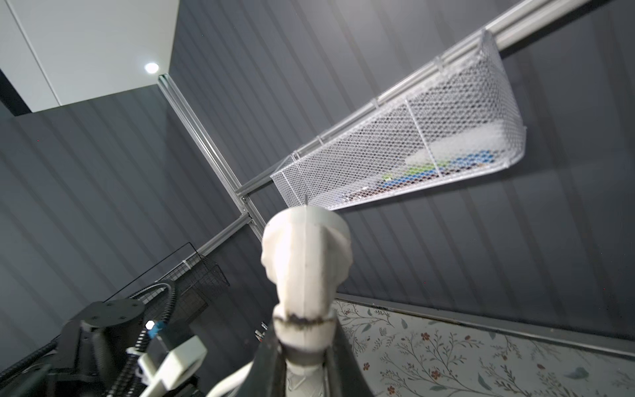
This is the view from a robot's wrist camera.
Q1. What's the camera depth reading for the spot at pixel x=61, y=45? Report lengths in cm. Answer in JSON.
A1. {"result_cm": 51.6}

Q2. What's the camera depth reading for the spot at pixel x=425, y=360? Report lengths in cm. Answer in JSON.
A2. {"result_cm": 44.5}

Q3. What's the camera depth reading for the spot at pixel x=368, y=233? Report lengths in cm. Answer in JSON.
A3. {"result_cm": 56.8}

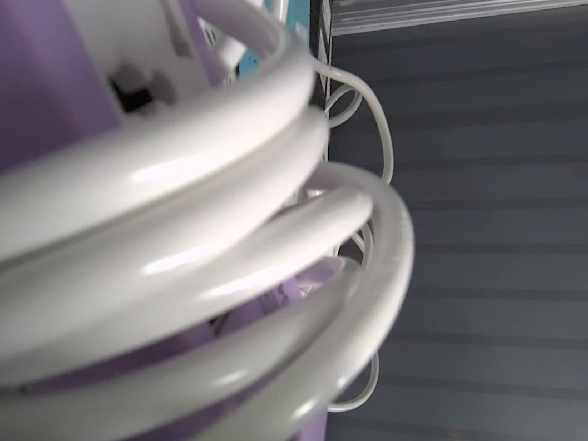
Q4. What's the camera depth reading for the spot at pixel x=557, y=261? Report lengths in cm. Answer in JSON.
A4. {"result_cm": 47.2}

Q5. What's the camera depth reading for the spot at pixel x=138, y=274? Report lengths in cm. Answer in JSON.
A5. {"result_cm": 3.4}

Q6. What's the camera depth reading for the spot at pixel x=419, y=147? Report lengths in cm. Answer in JSON.
A6. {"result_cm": 54.7}

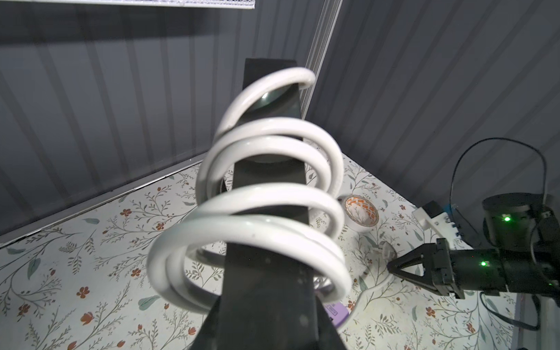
Q7. What's the camera depth reading for the spot at pixel x=331, y=20? Report lengths in cm. Answer in JSON.
A7. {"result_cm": 66.8}

Q8. What's the camera depth reading for the spot at pixel x=401, y=165? Report lengths in cm. Answer in JSON.
A8. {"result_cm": 70.5}

Q9. What's the camera depth reading for the spot at pixel x=118, y=16? Report lengths in cm. Answer in JSON.
A9. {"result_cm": 33.6}

